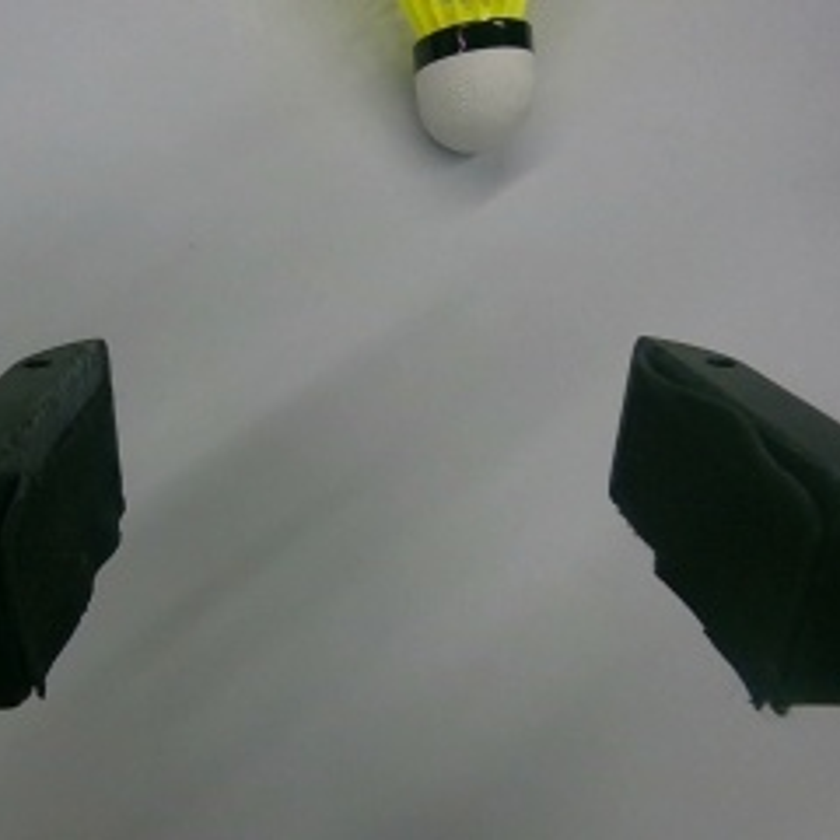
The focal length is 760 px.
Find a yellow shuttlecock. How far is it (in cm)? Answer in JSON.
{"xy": [470, 50], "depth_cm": 15.8}
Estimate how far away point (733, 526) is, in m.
0.084
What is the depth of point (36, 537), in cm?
7.9
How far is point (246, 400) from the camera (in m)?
0.165
